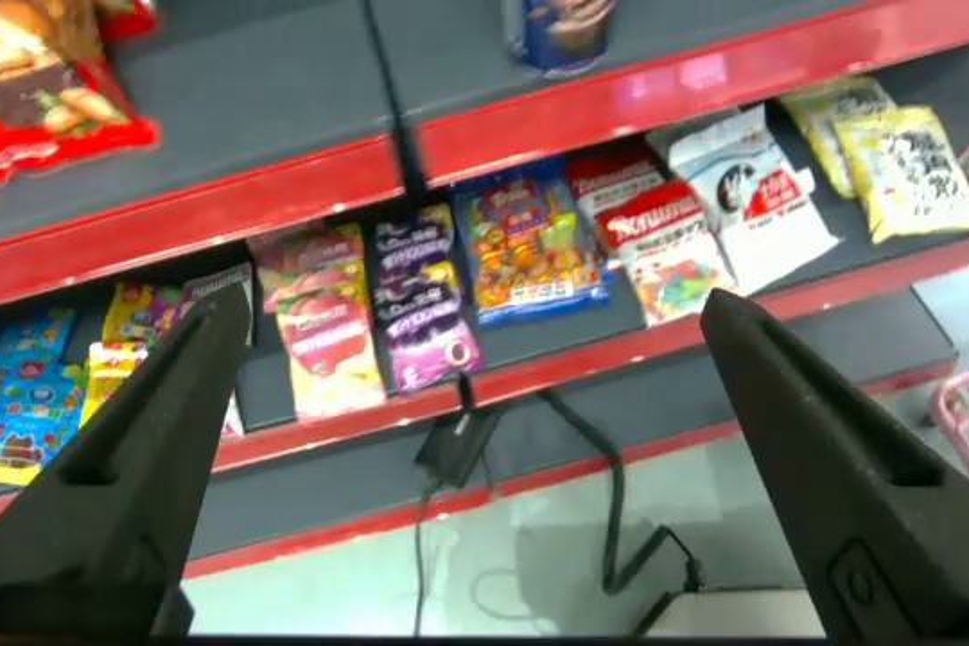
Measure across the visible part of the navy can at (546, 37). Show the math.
Real span ≈ 5.8 cm
Endpoints: (506, 37), (607, 37)
Span in pixels = 607 - 506 = 101 px
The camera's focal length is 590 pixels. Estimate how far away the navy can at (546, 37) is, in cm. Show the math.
Distance from the camera = focal length × real span / span in pixels = 590 × 5.8 / 101 = 33.9 cm
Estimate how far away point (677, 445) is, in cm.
107.7
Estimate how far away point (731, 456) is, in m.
1.10
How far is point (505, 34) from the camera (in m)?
0.36
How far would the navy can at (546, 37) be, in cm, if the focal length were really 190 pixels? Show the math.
Distance from the camera = focal length × real span / span in pixels = 190 × 5.8 / 101 = 10.9 cm
